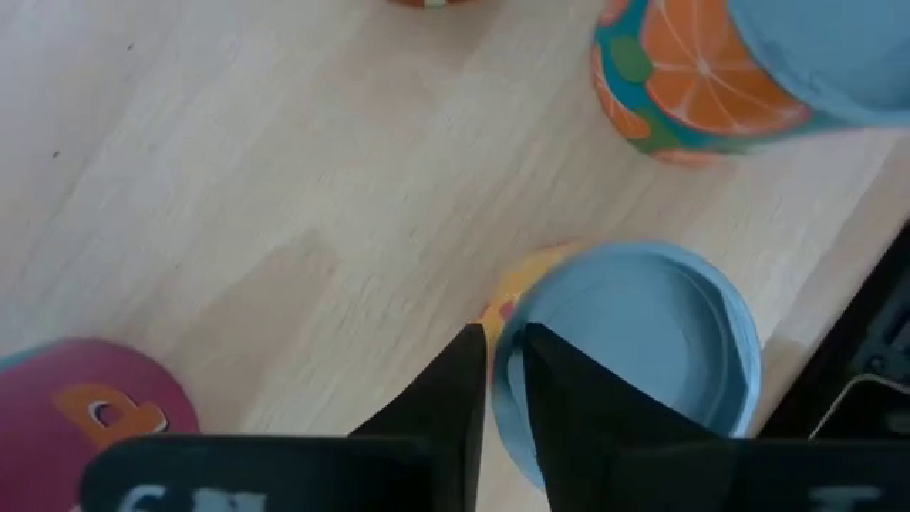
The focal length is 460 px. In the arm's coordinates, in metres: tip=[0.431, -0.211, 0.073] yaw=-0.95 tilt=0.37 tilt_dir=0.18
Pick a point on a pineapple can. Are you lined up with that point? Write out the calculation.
Pineapple can: at (624, 354)
Going straight down, the gripper lands at: (479, 324)
Offset right in the image ≈ 0.032 m
Offset up in the image ≈ -0.005 m
Image right, in the arm's axes = (cos(yaw), sin(yaw)) = (cos(-0.95), sin(-0.95)) = (0.582, -0.813)
Image up, in the arm's axes = (-sin(yaw), cos(yaw)) = (0.813, 0.582)
Move = offset right * image right + offset up * image up = 0.032 * (0.582, -0.813) + (-0.005) * (0.813, 0.582) = (0.015, -0.029) m
Target = tip + move = (0.431, -0.211) + (0.015, -0.029) = (0.446, -0.240) m
Distance to move = sqrt(0.015^2 + (-0.029)^2) = 0.033 m
Lined up (within 0.02 m)? 0.033 >= 0.02, so no
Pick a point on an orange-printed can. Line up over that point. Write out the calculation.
Orange-printed can: at (698, 78)
Going straight down, the gripper lands at: (479, 324)
Offset right in the image ≈ 0.038 m
Offset up in the image ≈ 0.056 m
Image right, in the arm's axes = (cos(yaw), sin(yaw)) = (cos(-0.95), sin(-0.95)) = (0.582, -0.813)
Image up, in the arm's axes = (-sin(yaw), cos(yaw)) = (0.813, 0.582)
Move = offset right * image right + offset up * image up = 0.038 * (0.582, -0.813) + 0.056 * (0.813, 0.582) = (0.068, 0.002) m
Target = tip + move = (0.431, -0.211) + (0.068, 0.002) = (0.499, -0.209) m
Distance to move = sqrt(0.068^2 + 0.002^2) = 0.068 m
Lined up to begin with (within 0.02 m)? 0.068 >= 0.02, so no
